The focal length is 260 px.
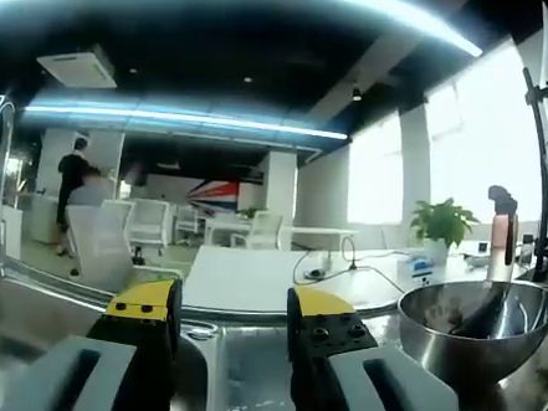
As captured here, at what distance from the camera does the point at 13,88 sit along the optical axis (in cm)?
237.8

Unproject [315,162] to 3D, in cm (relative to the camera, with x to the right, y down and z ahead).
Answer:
(105.7, -108.4, 659.8)

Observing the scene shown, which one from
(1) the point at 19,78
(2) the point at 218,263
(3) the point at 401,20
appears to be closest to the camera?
(2) the point at 218,263

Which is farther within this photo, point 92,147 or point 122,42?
point 92,147

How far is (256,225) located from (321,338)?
303.9cm

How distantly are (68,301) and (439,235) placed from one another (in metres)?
1.38

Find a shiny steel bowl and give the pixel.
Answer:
(479, 324)

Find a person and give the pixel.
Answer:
[72, 185]

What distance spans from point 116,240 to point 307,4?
100.17 inches

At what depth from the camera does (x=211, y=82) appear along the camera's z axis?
335.3 centimetres

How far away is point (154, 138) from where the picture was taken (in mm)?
4691

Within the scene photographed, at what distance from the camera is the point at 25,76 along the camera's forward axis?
2.23 metres

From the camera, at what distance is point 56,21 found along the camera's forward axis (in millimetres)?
1568

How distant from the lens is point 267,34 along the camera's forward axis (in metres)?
2.42

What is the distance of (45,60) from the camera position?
6.150 feet

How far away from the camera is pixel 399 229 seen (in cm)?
370.3

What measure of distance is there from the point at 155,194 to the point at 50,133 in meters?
2.46

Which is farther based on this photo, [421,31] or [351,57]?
[351,57]

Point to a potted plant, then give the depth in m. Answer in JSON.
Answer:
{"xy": [440, 219], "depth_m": 1.124}

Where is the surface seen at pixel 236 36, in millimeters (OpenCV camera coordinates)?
(-362, -1850, 2446)
